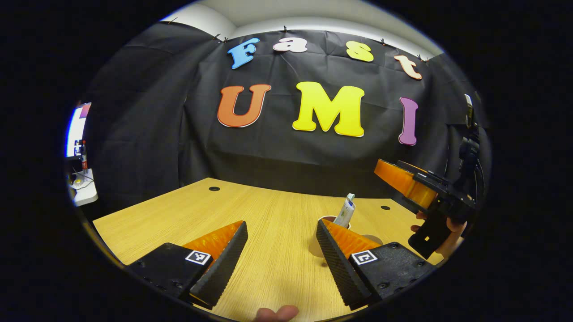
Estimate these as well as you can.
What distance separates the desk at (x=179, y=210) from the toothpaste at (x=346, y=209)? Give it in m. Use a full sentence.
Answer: The direct distance between the desk at (x=179, y=210) and the toothpaste at (x=346, y=209) works out to 0.468 m.
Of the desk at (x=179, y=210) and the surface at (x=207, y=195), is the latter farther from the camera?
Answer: Yes.
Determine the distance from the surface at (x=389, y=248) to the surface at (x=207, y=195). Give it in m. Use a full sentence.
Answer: The actual distance between the surface at (x=389, y=248) and the surface at (x=207, y=195) is close to 0.591 m.
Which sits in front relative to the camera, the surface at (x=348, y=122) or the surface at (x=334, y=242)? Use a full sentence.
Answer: Measured from the camera, the closer of the surface at (x=348, y=122) and the surface at (x=334, y=242) is the surface at (x=334, y=242).
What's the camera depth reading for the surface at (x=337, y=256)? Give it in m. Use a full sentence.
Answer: The z-distance from the camera to the surface at (x=337, y=256) is 0.076 m.
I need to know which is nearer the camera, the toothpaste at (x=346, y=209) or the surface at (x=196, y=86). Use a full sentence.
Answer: Of the toothpaste at (x=346, y=209) and the surface at (x=196, y=86), the camera is closer to the toothpaste at (x=346, y=209).
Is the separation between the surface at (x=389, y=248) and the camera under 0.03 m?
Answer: No.
